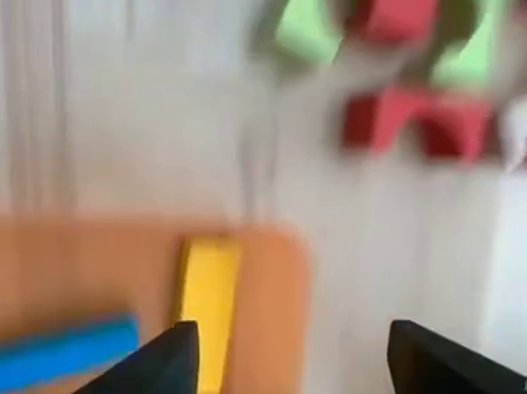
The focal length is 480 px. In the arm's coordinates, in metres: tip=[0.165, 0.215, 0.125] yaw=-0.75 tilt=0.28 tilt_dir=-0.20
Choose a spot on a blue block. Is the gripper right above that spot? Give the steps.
Blue block: at (2, 371)
Going straight down, the gripper lands at: (217, 249)
Offset right in the image ~ -0.094 m
Offset up in the image ~ -0.047 m
Image right, in the arm's axes = (cos(yaw), sin(yaw)) = (cos(-0.75), sin(-0.75)) = (0.732, -0.682)
Image up, in the arm's axes = (-sin(yaw), cos(yaw)) = (0.682, 0.732)
Move = offset right * image right + offset up * image up = -0.094 * (0.732, -0.682) + (-0.047) * (0.682, 0.732) = (-0.101, 0.030) m
New position = tip + move = (0.165, 0.215) + (-0.101, 0.030) = (0.064, 0.245) m
Distance to move = sqrt((-0.101)**2 + 0.030**2) = 0.105 m
Lined up (within 0.02 m)? 0.105 >= 0.02, so no
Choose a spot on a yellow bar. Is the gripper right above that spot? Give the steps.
Yellow bar: at (213, 254)
Going straight down, the gripper lands at: (217, 249)
Offset right in the image ~ -0.002 m
Offset up in the image ~ -0.003 m
Image right, in the arm's axes = (cos(yaw), sin(yaw)) = (cos(-0.75), sin(-0.75)) = (0.732, -0.682)
Image up, in the arm's axes = (-sin(yaw), cos(yaw)) = (0.682, 0.732)
Move = offset right * image right + offset up * image up = -0.002 * (0.732, -0.682) + (-0.003) * (0.682, 0.732) = (-0.004, -0.001) m
New position = tip + move = (0.165, 0.215) + (-0.004, -0.001) = (0.161, 0.214) m
Distance to move = sqrt((-0.004)**2 + (-0.001)**2) = 0.004 m
Lined up (within 0.02 m)? 0.004 < 0.02, so yes
